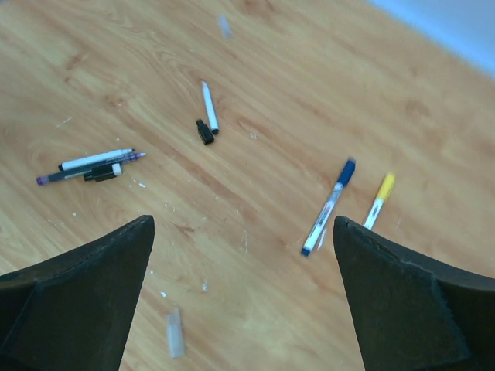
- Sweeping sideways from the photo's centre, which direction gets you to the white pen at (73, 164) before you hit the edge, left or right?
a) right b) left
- b) left
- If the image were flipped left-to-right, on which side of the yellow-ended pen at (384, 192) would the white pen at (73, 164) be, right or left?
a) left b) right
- b) right
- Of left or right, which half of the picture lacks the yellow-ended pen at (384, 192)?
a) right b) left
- b) left
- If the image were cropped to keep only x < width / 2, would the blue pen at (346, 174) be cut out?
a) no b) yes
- b) yes
